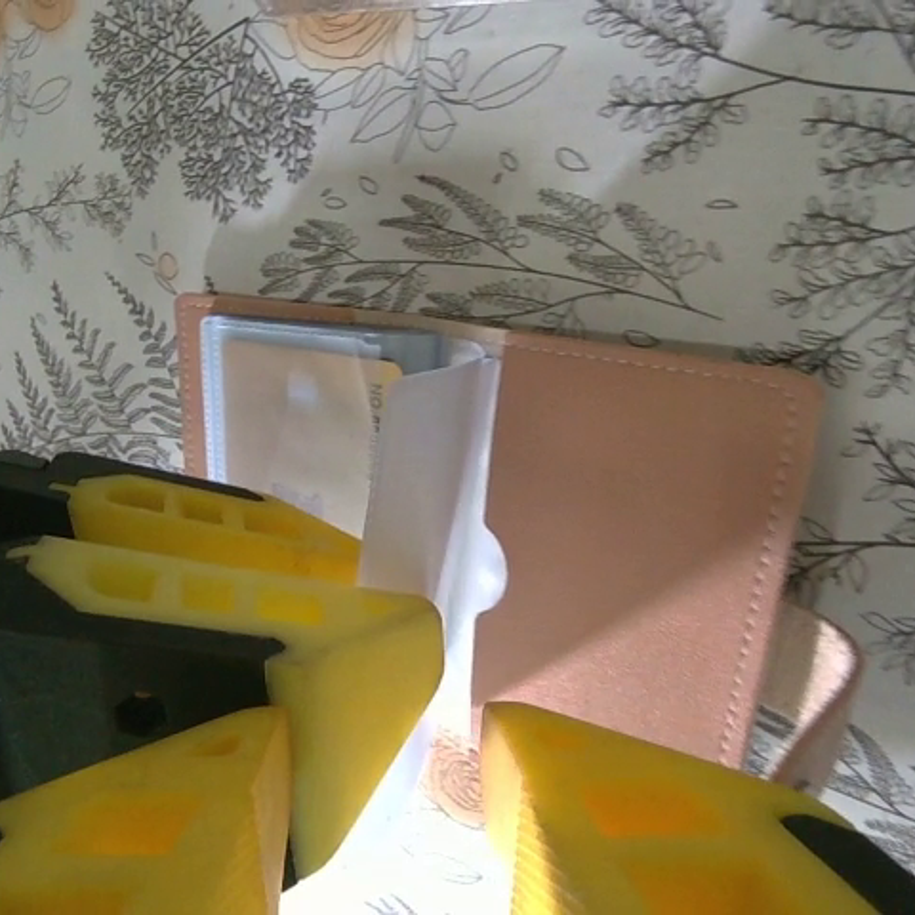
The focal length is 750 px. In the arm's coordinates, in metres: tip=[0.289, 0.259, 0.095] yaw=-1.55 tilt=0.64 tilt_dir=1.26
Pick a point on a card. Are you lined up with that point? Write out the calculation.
Card: pixel (305, 408)
Spot straight below the gripper: (577, 570)
Gap right in the picture ≈ -0.067 m
Gap up in the picture ≈ 0.026 m
Picture right, in the arm's axes = (cos(yaw), sin(yaw)) = (cos(-1.55), sin(-1.55)) = (0.021, -1.000)
Picture up, in the arm's axes = (-sin(yaw), cos(yaw)) = (1.000, 0.021)
Move = gap right × picture right + gap up × picture up = -0.067 × (0.021, -1.000) + 0.026 × (1.000, 0.021) = (0.025, 0.068) m
Target = tip + move = (0.289, 0.259) + (0.025, 0.068) = (0.314, 0.327) m
Length of the move = √(0.025² + 0.068²) = 0.072 m
Lined up (within 0.02 m)? 0.072 ≥ 0.02, so no
